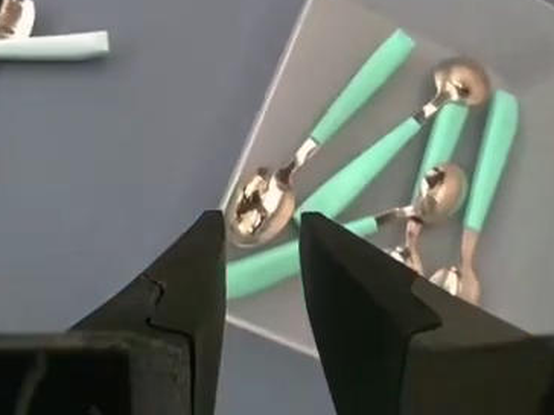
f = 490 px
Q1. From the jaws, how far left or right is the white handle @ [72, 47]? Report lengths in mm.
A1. left 100

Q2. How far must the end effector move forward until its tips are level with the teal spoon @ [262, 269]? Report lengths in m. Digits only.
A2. 0.135

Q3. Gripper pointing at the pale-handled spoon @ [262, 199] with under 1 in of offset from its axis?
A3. No

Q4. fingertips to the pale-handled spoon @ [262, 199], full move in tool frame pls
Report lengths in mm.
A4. right 14, down 71 and forward 160

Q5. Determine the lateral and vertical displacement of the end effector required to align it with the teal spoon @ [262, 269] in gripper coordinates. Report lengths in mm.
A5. right 13 and down 101

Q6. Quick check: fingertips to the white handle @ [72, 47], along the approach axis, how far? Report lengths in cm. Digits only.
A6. 20.1

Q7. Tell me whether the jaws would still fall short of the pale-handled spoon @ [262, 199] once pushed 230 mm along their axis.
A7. No

